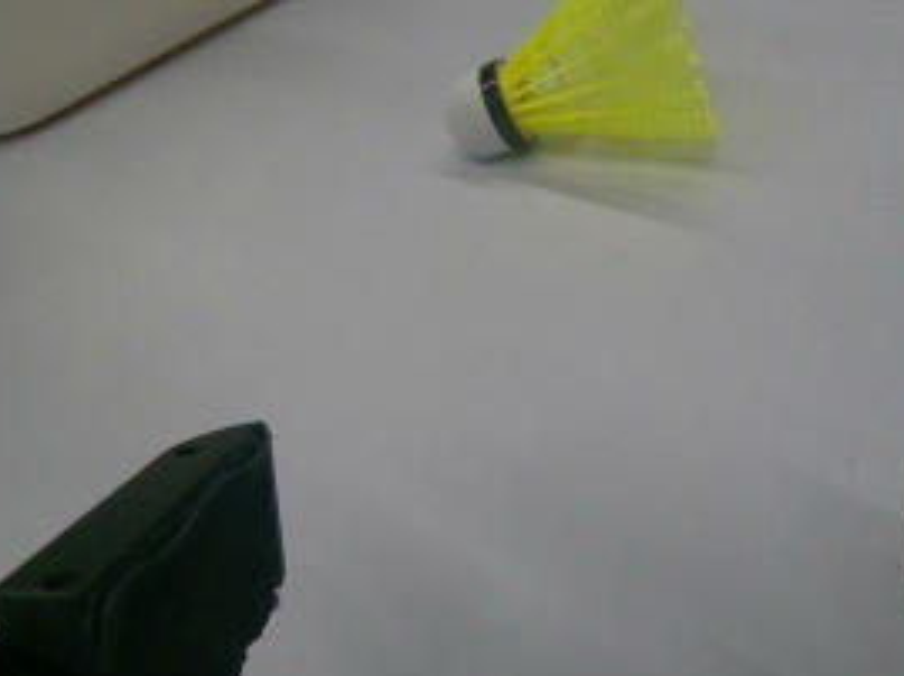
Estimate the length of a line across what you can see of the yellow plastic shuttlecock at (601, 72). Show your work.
Physical size: about 7.4 cm
Edge pixels: (456, 84), (701, 65)
Apparent size = sqrt((701 - 456)^2 + (84 - 65)^2) = 246 px
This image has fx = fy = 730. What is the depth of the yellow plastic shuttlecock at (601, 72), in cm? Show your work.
Distance from the camera = focal length * physical size / apparent size = 730 * 7.4 / 246 = 22.0 cm
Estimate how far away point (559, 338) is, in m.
0.182
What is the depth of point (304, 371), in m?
0.189
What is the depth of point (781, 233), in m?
0.194
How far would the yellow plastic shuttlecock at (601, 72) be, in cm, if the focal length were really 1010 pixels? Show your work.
Distance from the camera = focal length * physical size / apparent size = 1010 * 7.4 / 246 = 30.4 cm
